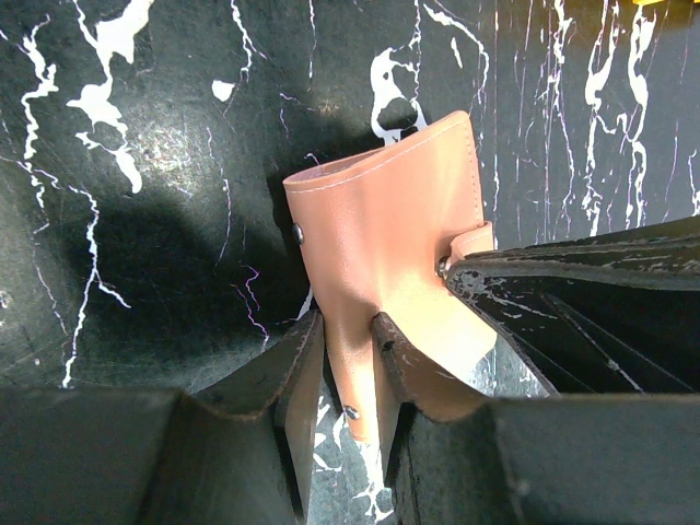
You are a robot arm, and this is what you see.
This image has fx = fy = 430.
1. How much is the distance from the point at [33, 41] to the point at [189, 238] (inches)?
2.2 in.
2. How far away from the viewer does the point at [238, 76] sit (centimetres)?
11.8 cm.
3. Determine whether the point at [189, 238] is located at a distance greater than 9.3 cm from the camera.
Yep.
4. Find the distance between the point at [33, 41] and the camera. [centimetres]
9.2 cm.
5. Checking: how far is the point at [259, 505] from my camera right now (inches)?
2.6 in.
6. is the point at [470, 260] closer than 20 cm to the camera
Yep.
